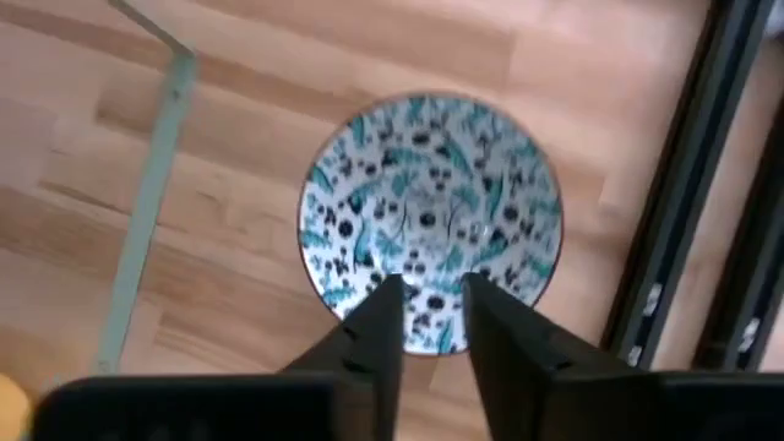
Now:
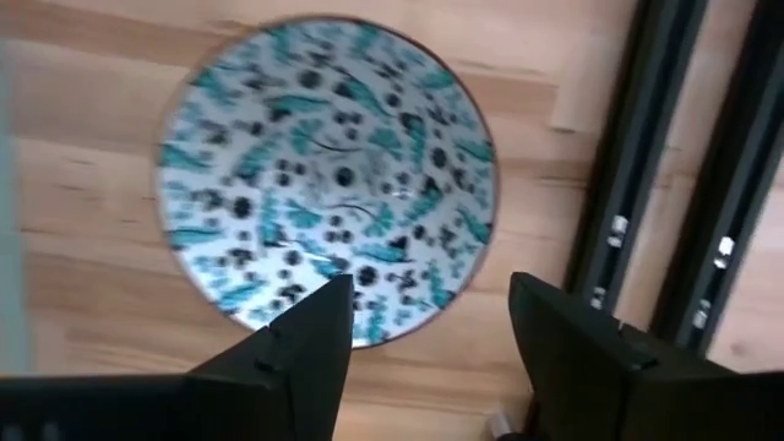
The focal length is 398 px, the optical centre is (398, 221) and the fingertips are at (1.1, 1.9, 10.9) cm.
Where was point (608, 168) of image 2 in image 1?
[645, 246]
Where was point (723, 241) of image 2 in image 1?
[749, 321]
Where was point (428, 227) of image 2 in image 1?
[493, 268]
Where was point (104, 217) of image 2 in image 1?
[224, 224]
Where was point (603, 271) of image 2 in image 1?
[639, 332]
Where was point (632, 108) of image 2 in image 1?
[668, 199]
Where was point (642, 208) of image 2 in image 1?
[676, 281]
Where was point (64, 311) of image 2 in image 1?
[164, 297]
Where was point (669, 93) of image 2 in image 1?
[699, 192]
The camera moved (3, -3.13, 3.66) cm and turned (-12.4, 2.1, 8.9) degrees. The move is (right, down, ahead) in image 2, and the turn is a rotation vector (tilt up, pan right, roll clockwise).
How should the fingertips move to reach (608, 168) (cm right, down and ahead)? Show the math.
In image 1: (645, 246)
Lens distortion: small
Corrected for the turn = (645, 246) rotated by (12.4, -2.1, -8.9) degrees = (624, 122)
Parallax in y = 122 - 168 = -46 px
Pixels from centre = 122 - 221 = -99 px
Depth = (focal length * move down - pixels from centre * move ahead) / parallax = (398 * (-3.13) - (-99) * 3.66) / (-46) = (-1245.74 - (-362.34)) / (-46) = -883.4 / (-46) = 19.2 cm
Right of the camera = (x - centre x) * depth / focal length = (608 - 398) * 19.2 / 398 = 10.1 cm
Down from the camera = (y - centre y) * depth / focal length = (168 - 221) * 19.2 / 398 = -2.6 cm
From the fingertips = (right, down, depth) - fingertips = (10.1, -2.6, 19.2) - (1.1, 1.9, 10.9) = (9.0, -4.5, 8.3) cm
Is that point where the fingertips would close? no
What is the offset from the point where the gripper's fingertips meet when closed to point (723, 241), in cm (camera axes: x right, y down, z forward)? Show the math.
In image 1: (749, 321)
Lens distortion: small
Corrected for the turn = (749, 321) rotated by (12.4, -2.1, -8.9) degrees = (723, 180)
Parallax in y = 180 - 241 = -61 px
Pixels from centre = 180 - 221 = -41 px
Depth = (focal length * move down - pixels from centre * move ahead) / parallax = (398 * (-3.13) - (-41) * 3.66) / (-61) = (-1245.74 - (-150.06)) / (-61) = -1095.68 / (-61) = 18.0 cm
Right of the camera: about 14.9 cm
Down from the camera: about 1.0 cm
From the fingertips = (right, down, depth) - fingertips = (14.9, 1.0, 18.0) - (1.1, 1.9, 10.9) = (13.8, -0.9, 7.1) cm
Is that point where the fingertips would close? no
